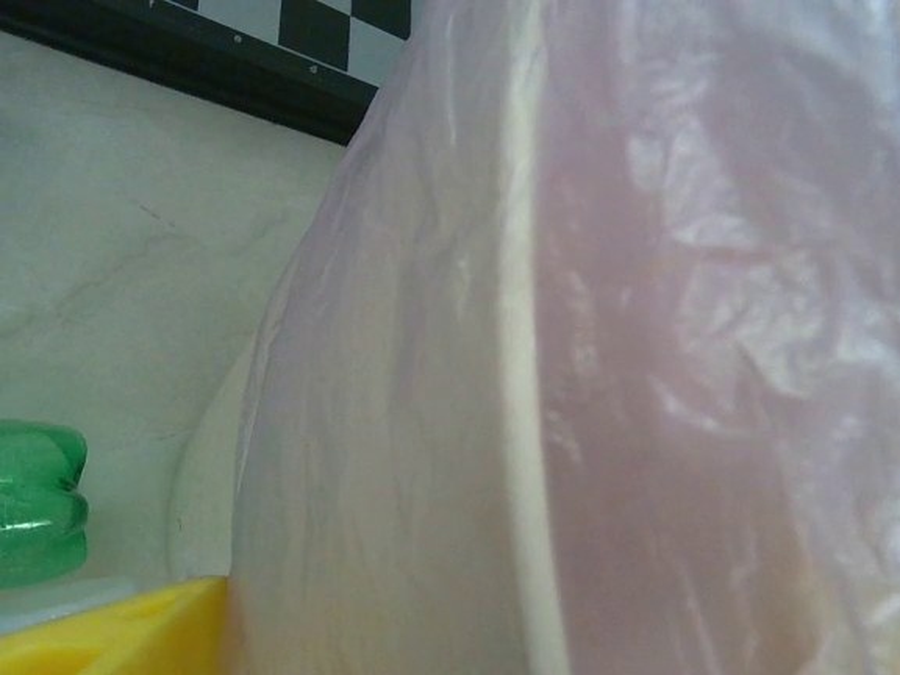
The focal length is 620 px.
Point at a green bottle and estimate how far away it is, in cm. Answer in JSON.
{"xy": [39, 500], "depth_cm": 21.9}
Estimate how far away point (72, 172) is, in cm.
29.3
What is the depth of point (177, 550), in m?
0.282
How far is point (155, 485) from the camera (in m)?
0.283
